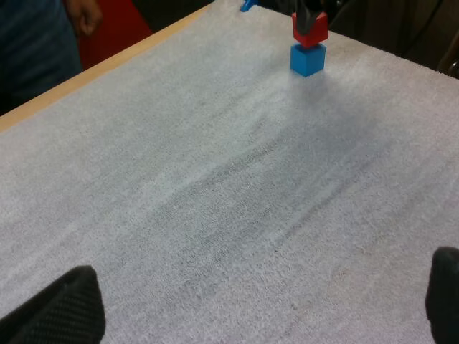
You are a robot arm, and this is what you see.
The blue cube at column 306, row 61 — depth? 68.5 cm
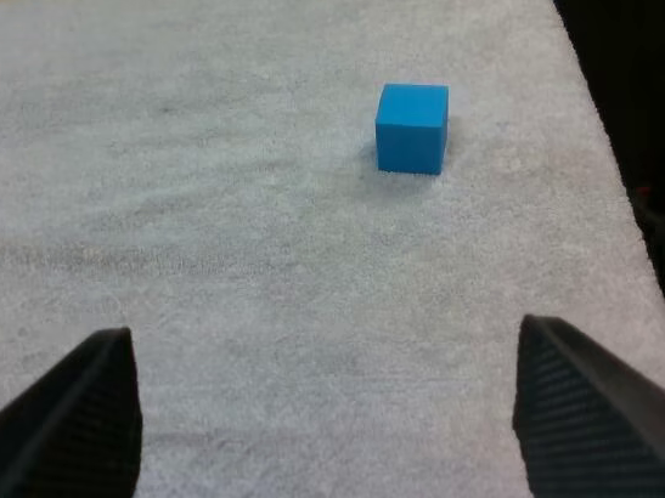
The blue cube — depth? 44.5 cm
